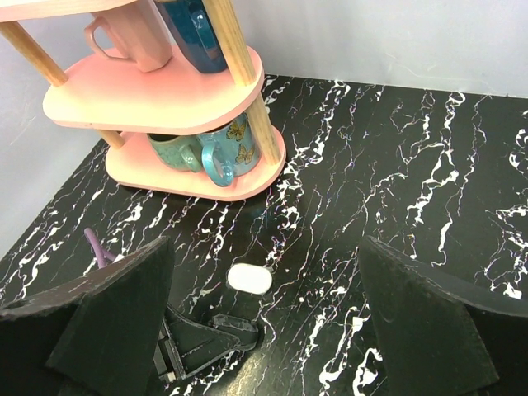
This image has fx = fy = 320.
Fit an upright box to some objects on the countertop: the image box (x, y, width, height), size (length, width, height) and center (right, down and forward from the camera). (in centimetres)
- white oval object: [228, 263, 44, 32], [6.7, 3.9, 2.2], [-2.0, 12.0, 47.6] cm

